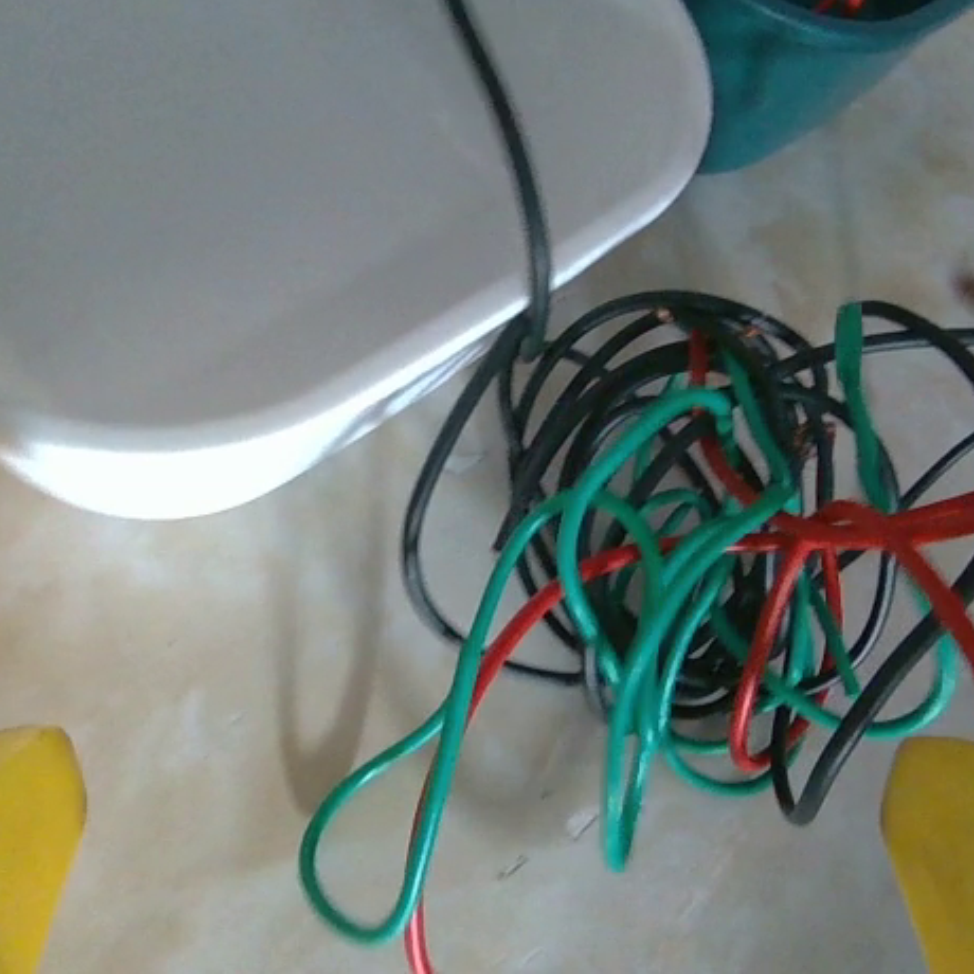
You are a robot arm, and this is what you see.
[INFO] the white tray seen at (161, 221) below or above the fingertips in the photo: Above
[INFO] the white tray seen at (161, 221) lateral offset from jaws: 7.3 centimetres left
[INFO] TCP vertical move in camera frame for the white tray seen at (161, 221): Up
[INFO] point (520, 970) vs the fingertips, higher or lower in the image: Lower
